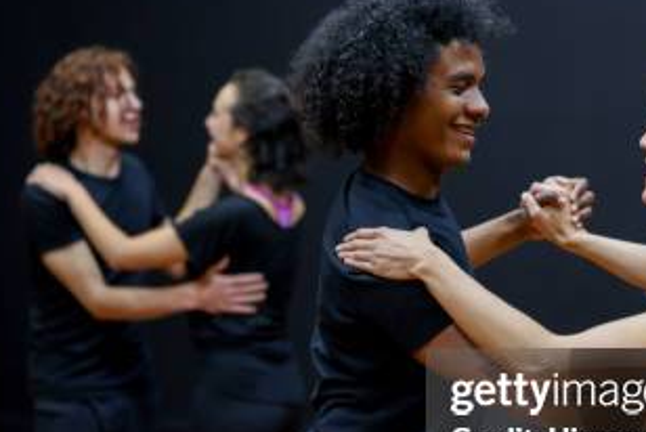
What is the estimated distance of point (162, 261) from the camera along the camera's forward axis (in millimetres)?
4317

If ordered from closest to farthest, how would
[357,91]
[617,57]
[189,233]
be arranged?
[357,91] < [189,233] < [617,57]

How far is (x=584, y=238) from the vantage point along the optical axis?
3.20 m

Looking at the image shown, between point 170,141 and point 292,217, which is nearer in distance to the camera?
point 292,217

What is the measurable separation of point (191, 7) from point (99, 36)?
1.30 feet

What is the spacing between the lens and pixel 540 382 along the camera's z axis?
2.79m

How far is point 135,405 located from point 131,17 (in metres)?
2.88

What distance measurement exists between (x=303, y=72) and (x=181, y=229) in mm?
1462

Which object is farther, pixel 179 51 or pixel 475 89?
pixel 179 51

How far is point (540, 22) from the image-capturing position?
21.5 feet

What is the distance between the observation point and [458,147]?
2.79 meters

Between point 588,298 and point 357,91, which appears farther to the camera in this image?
point 588,298

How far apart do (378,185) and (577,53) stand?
383cm

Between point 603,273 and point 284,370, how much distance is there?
2.51 meters

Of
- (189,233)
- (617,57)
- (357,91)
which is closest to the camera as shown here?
(357,91)

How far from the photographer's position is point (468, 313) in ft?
8.67

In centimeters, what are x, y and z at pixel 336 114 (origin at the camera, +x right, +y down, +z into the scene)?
(2, -15, 281)

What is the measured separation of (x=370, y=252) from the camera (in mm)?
2670

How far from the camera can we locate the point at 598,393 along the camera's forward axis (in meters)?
2.82

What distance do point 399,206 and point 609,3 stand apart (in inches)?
152

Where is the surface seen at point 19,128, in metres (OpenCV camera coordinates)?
(-1.15, -0.33, 7.27)

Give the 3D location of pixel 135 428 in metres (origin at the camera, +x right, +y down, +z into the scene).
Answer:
(-0.44, 0.50, 4.49)

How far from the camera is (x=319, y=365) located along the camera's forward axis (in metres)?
2.84
